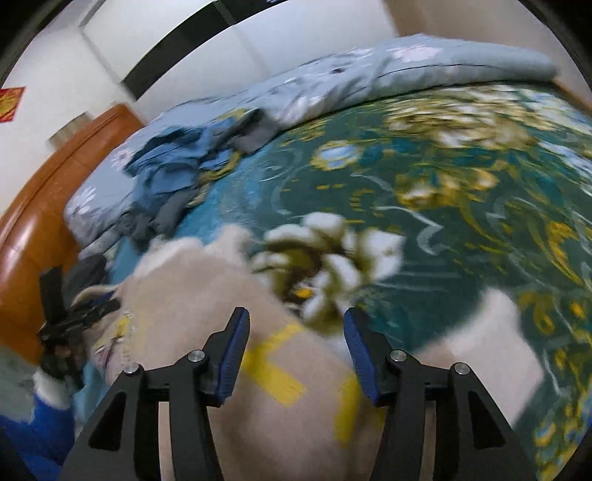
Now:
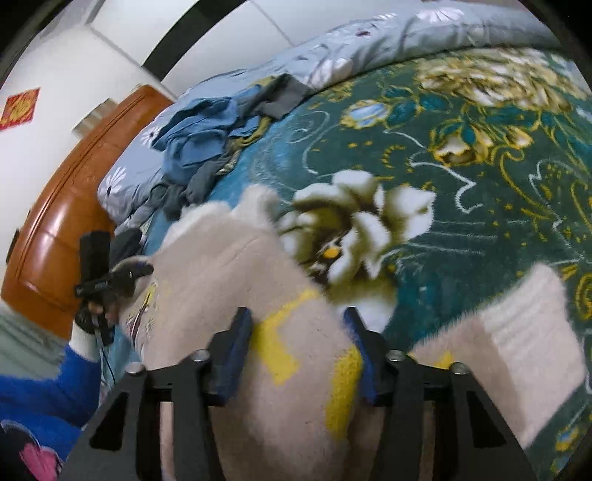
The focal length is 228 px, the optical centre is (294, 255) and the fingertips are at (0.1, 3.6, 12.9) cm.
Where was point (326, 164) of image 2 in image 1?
[298, 205]
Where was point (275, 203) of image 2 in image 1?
[248, 242]
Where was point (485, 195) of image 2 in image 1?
[449, 235]
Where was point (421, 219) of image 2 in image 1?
[389, 261]
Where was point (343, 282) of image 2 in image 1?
[316, 320]
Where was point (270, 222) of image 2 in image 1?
[243, 260]
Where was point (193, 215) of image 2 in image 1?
[166, 252]
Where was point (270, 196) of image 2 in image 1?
[243, 236]
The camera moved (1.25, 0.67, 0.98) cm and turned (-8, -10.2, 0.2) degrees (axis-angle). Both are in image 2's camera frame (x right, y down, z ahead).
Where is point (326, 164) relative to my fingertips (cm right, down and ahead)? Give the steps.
In image 1: (298, 205)
Lens distortion: too large to triangulate
Depth by eye ≈ 23.2 cm
Right of the camera ≈ 3.5 cm
Down from the camera ≈ -9.9 cm
Offset = (right, down, depth) − fingertips = (3.5, -9.9, 23.2) − (0.1, 3.6, 12.9) = (3.4, -13.5, 10.3) cm
Is that point where the fingertips would close? no
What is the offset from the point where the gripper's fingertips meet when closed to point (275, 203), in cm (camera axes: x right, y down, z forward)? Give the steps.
In image 1: (248, 242)
Lens distortion: small
With the camera's turn undone = (248, 242) rotated by (8, 10.2, -0.2) degrees = (289, 210)
Shift in x = 289 − 275 = 14 px
Pixels from centre = 289 − 294 = -5 px
Depth = (focal length × move right − pixels from centre × move ahead) ÷ shift = (228 × 1.25 − (-5) × 0.98) ÷ 14 = (285 − (-4.9)) ÷ 14 = 289.9 ÷ 14 = 20.7 cm
Right of the camera ≈ -1.8 cm
Down from the camera ≈ -4.9 cm
Offset = (right, down, depth) − fingertips = (-1.8, -4.9, 20.7) − (0.1, 3.6, 12.9) = (-1.9, -8.5, 7.8) cm
Is that point where the fingertips would close? no
